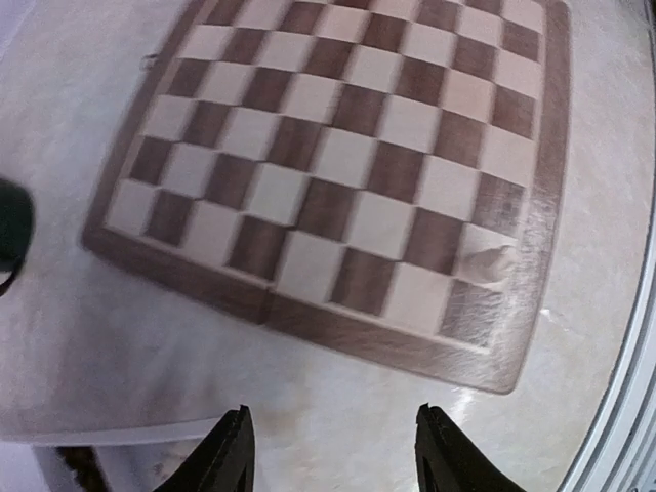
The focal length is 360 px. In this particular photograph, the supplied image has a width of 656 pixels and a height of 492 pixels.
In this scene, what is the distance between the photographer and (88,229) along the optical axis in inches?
8.06

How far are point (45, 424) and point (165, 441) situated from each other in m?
0.150

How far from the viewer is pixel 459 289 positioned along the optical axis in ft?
0.588

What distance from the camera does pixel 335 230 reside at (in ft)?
0.618

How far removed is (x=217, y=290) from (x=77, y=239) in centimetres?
14.2

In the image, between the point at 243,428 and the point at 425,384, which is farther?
the point at 425,384

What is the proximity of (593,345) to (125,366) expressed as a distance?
320 millimetres

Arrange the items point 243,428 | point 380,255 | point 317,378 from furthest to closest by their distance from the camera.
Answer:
point 317,378
point 380,255
point 243,428

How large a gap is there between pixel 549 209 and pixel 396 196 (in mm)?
91

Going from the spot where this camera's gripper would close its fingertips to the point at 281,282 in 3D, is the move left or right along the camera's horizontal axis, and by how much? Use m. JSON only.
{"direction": "left", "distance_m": 0.026}

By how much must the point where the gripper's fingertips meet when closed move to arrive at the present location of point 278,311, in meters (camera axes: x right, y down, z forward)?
(-0.028, -0.017, 0.092)

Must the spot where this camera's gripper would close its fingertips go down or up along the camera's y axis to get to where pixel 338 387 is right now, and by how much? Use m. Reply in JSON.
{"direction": "down", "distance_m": 0.033}

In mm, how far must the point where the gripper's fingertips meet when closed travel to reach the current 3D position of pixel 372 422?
121

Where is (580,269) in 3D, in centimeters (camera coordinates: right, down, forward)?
(16.4, 1.5, 19.7)

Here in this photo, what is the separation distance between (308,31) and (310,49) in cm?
1.6

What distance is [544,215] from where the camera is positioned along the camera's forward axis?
0.180 metres

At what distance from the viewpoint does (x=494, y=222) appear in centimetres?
18.2

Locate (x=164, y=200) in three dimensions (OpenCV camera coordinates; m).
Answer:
(-0.099, -0.028, 0.201)

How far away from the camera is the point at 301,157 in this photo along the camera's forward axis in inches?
7.68

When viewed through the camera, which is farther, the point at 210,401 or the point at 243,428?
the point at 210,401

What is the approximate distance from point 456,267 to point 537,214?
58 millimetres

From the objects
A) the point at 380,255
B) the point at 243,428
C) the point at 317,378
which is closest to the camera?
the point at 243,428

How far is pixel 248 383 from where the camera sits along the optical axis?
0.683ft

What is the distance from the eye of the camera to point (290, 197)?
193 millimetres

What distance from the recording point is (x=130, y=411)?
212 mm

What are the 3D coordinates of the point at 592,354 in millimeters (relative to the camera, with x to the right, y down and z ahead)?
(175, 71, 189)

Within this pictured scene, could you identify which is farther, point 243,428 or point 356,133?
point 356,133
